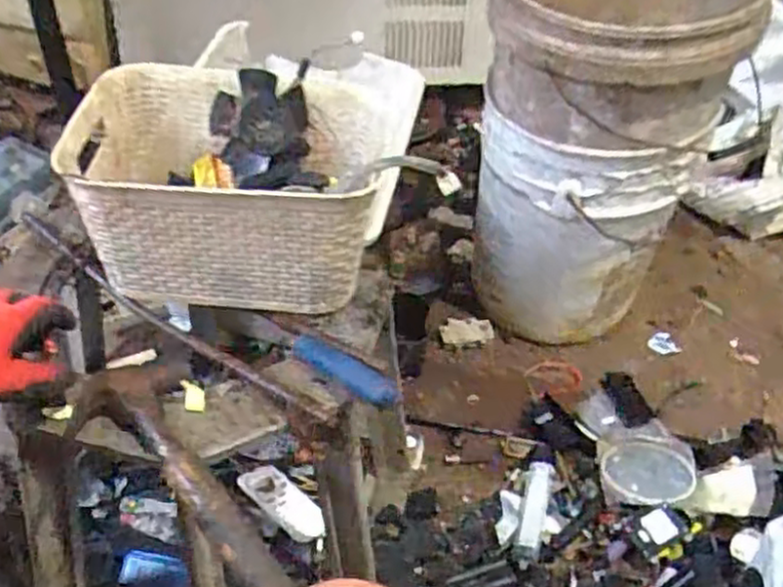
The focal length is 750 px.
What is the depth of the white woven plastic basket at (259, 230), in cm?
72.3
